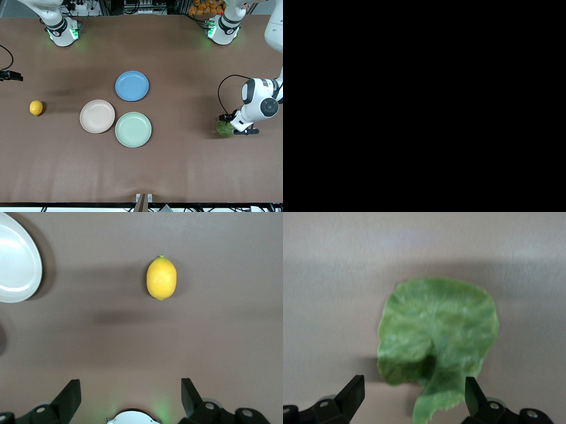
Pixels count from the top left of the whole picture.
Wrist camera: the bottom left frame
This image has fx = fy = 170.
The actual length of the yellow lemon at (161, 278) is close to 3.7 in.
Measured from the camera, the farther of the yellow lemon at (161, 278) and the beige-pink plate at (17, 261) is the beige-pink plate.
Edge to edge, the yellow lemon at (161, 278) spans 2.4 in.
